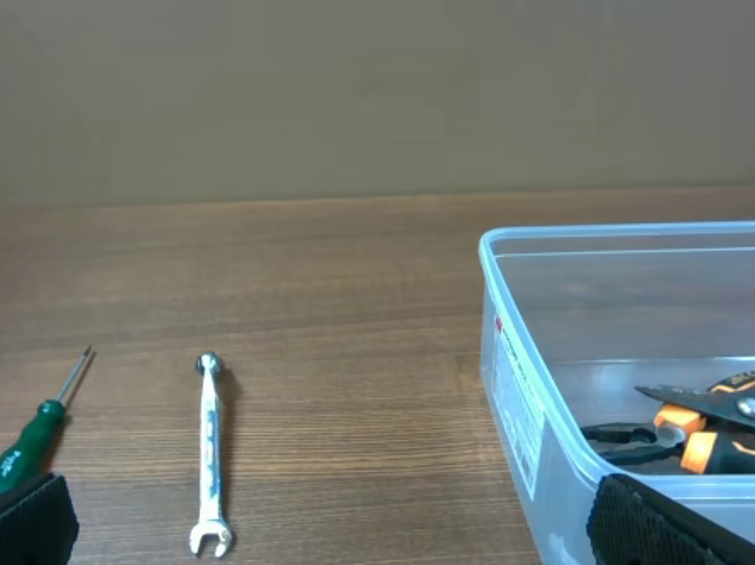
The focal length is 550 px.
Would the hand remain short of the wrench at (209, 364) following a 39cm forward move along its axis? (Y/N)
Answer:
N
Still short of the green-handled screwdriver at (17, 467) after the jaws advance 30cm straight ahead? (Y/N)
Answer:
N
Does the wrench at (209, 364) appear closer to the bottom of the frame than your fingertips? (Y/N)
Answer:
N
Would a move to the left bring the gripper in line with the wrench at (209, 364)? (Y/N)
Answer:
Y
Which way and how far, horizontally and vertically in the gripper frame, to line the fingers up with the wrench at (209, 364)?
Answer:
8.1cm left, 11.4cm down
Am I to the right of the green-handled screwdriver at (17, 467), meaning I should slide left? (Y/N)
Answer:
Y
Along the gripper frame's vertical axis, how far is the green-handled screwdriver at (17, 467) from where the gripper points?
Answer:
13.5cm down
